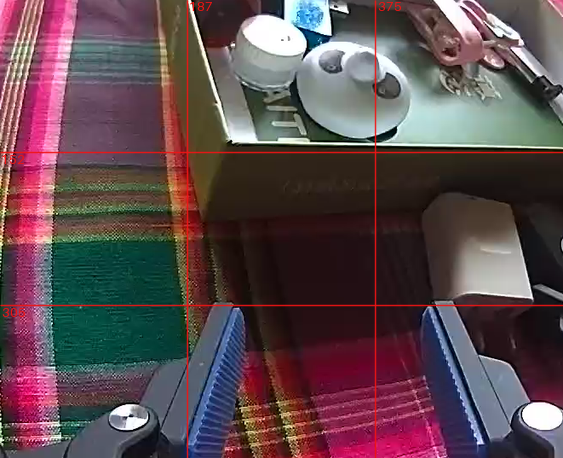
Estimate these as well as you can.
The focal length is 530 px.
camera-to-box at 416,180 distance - 16.8 cm
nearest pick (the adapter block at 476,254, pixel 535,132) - The adapter block at 476,254
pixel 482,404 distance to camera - 8.2 cm
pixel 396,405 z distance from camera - 14.4 cm
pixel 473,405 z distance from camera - 8.2 cm
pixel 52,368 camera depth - 12.3 cm
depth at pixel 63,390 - 12.1 cm
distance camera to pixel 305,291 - 15.8 cm
